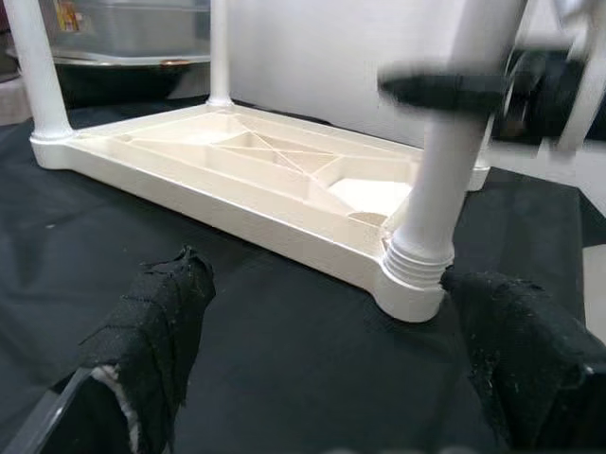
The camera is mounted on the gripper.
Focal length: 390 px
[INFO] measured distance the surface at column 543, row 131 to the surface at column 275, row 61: 685 millimeters.
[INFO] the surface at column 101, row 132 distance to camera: 474 millimeters.
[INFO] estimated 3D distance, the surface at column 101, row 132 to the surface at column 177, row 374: 480 millimeters.
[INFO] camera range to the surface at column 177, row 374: 78 millimeters.
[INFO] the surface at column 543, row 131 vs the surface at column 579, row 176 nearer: The surface at column 543, row 131.
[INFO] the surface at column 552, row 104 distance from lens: 186 millimeters.
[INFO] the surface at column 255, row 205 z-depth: 344 millimeters.
